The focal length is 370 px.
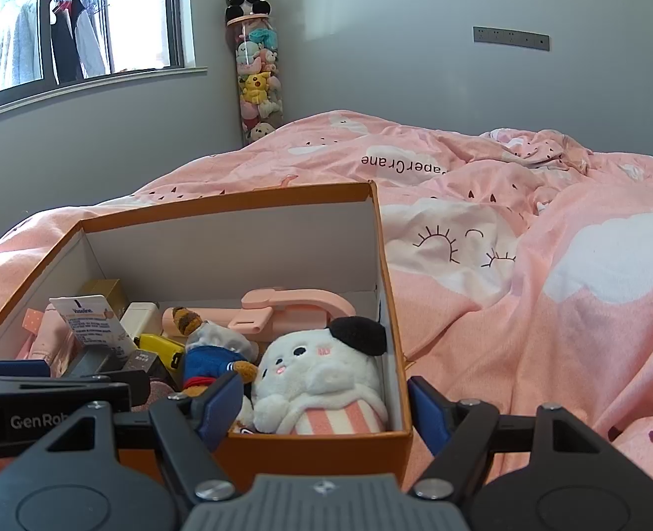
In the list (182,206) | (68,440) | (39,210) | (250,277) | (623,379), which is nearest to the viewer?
(68,440)

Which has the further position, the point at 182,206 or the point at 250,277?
the point at 250,277

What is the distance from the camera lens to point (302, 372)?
20.5cm

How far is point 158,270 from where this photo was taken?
360mm

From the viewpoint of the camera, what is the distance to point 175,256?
35.0 centimetres

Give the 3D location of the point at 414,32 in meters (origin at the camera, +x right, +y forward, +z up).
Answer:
(0.493, 1.778, 1.331)

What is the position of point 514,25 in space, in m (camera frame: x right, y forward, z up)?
(1.009, 1.518, 1.325)

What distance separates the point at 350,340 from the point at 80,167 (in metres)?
1.59

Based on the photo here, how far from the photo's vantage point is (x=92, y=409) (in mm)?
75

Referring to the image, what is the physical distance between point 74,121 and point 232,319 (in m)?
1.52

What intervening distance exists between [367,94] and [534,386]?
214.5cm

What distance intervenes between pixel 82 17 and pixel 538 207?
262.6cm

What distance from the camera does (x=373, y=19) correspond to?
182.9 centimetres

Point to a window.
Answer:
(34,34)

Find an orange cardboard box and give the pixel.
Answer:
(227,201)

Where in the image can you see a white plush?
(319, 380)

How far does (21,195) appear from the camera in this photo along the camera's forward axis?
1057 millimetres

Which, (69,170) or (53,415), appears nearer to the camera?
(53,415)

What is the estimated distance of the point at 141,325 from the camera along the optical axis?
0.31m

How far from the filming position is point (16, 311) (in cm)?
22.7

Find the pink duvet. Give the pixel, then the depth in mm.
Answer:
(555, 283), 250 mm
